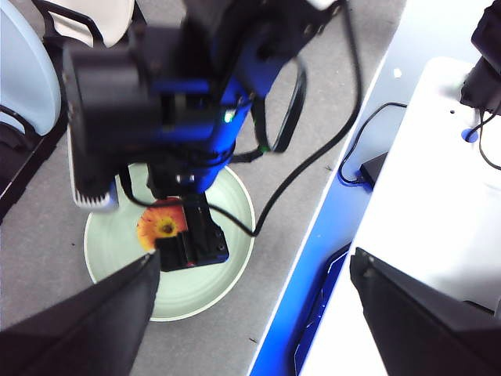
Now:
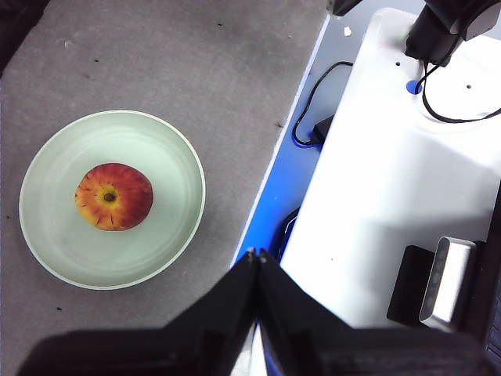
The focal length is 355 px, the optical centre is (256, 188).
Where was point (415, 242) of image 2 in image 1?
[470, 298]
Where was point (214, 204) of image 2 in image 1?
[263, 243]
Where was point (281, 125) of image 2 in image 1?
[331, 169]
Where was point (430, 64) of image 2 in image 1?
[486, 113]
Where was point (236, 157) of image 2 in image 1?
[285, 197]
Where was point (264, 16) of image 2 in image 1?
[317, 65]
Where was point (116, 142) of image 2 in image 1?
hidden
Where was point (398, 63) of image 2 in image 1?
[452, 111]
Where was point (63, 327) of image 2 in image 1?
hidden
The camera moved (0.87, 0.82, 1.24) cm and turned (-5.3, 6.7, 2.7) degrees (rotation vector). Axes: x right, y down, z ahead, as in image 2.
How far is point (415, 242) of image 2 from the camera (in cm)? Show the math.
Same point in image 1: (470, 298)
Lens distortion: small
Without the rotation = (470, 298) rotated by (5.3, -6.7, -2.7) degrees = (417, 249)
Parallax in y = 249 - 242 = 7 px, too small to triangulate
Depth: about 40.5 cm
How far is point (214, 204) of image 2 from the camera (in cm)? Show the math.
Same point in image 1: (263, 243)
Lens distortion: small
Without the rotation = (263, 243) rotated by (5.3, -6.7, -2.7) degrees = (223, 210)
Parallax in x = 223 - 214 = 9 px, too small to triangulate
Depth: about 41.6 cm
